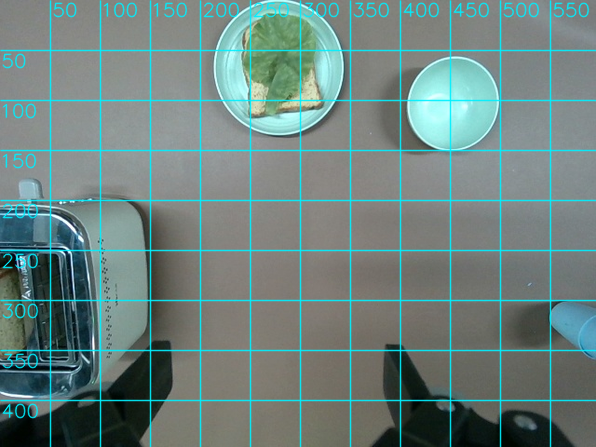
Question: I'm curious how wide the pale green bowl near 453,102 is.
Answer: 13.2 cm

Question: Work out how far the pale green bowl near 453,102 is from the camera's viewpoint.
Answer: 56.7 cm

